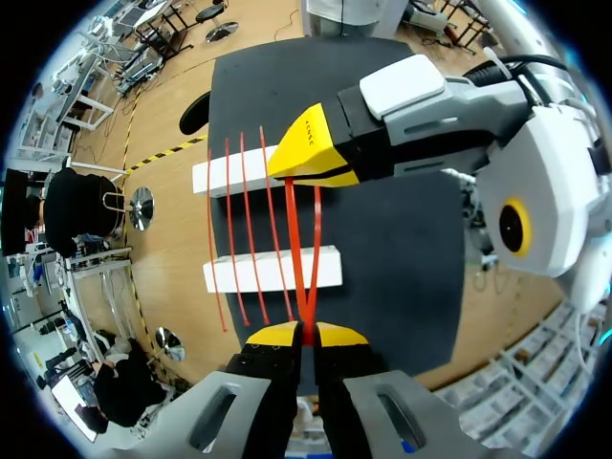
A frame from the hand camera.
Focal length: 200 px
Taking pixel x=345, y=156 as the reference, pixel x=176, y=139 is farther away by 114.6 cm.
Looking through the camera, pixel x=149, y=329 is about 137.1 cm away.
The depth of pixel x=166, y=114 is 121.5 cm.
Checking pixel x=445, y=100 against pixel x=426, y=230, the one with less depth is pixel x=445, y=100.
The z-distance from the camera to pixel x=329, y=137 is 7.6 cm.
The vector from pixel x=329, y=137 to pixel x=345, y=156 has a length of 1.3 cm.
